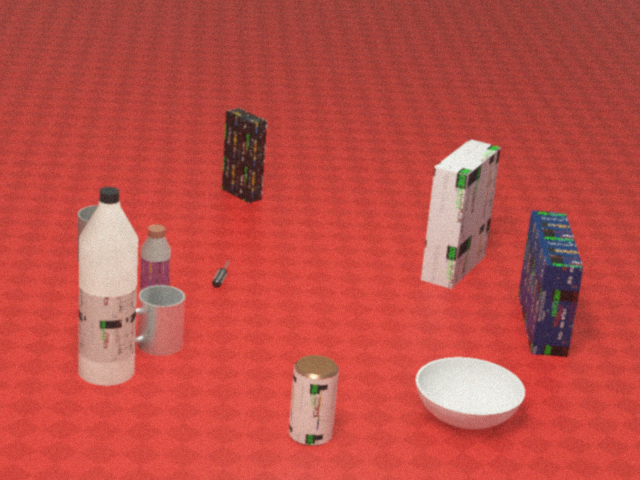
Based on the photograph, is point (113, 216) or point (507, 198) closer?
point (113, 216)

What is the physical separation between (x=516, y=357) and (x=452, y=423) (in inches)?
11.43

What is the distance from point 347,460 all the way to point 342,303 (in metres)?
0.492

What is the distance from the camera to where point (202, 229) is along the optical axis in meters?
2.726

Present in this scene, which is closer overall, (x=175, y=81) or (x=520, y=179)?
(x=520, y=179)

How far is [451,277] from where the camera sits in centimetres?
256.9

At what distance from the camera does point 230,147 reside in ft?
9.365

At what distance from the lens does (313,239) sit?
2.726 m

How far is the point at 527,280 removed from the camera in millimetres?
2483

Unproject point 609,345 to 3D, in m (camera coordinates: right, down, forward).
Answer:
(0.502, 0.183, 2.430)

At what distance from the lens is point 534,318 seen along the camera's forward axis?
7.784 feet

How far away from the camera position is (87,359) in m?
2.170

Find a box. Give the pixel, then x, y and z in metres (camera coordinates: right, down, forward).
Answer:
(244,155), at (-0.152, -0.170, 2.828)

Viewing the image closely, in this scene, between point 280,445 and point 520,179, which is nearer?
point 280,445

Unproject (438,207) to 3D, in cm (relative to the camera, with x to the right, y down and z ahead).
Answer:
(21.4, -5.9, 253.1)

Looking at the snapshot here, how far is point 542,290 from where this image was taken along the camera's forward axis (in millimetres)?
2327

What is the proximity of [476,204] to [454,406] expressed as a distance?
50.5 cm

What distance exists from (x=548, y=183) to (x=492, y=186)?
0.483 metres
